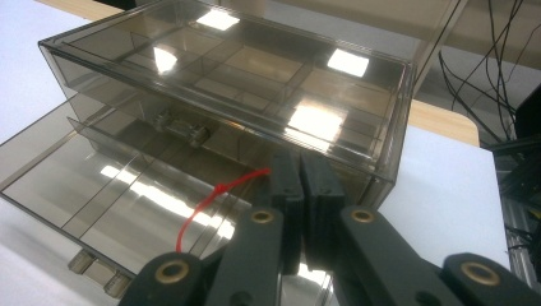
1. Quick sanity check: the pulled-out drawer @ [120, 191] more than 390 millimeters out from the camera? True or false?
False.
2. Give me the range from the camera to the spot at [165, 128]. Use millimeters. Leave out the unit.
165
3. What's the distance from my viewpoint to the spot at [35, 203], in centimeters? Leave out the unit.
21.9
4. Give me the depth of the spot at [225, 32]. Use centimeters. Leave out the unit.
25.2
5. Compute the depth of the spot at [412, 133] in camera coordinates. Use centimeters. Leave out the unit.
32.6
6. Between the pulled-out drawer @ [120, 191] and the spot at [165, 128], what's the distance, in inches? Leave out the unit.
4.1
